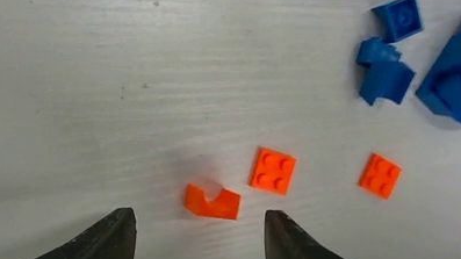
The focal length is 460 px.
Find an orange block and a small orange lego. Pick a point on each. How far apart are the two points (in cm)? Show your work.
Orange block: pixel (381, 174), depth ≈ 20.1 cm
Small orange lego: pixel (227, 203), depth ≈ 16.8 cm
Gap in the image plane ≈ 7.0 cm
Depth gap = 20.1 - 16.8 = 3.3 cm
Distance = √(gap in the image plane² + depth gap²) = √(7.0² + 3.3²) = 7.7 cm
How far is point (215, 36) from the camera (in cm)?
16.7
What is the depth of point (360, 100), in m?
0.193
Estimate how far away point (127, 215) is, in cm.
13.9
